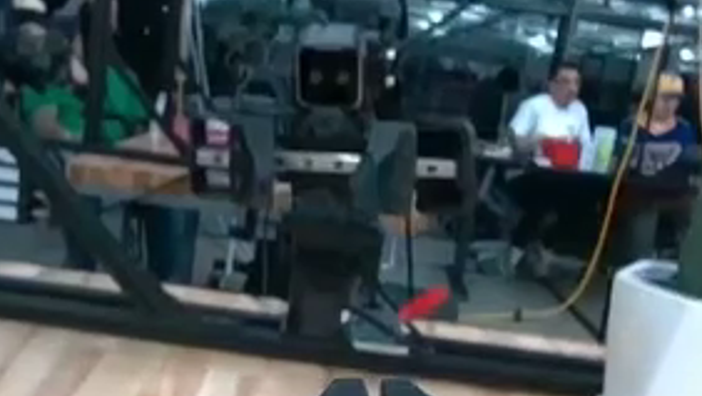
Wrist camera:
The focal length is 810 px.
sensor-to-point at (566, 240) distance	3.99 meters
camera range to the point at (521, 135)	3.98 meters
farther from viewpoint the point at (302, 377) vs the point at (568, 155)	The point at (568, 155)
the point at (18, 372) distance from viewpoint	0.60 meters
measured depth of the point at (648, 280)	0.64 meters
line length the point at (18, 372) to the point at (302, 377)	0.23 meters
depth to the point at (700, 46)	4.25 meters
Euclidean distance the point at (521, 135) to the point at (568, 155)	0.24 meters
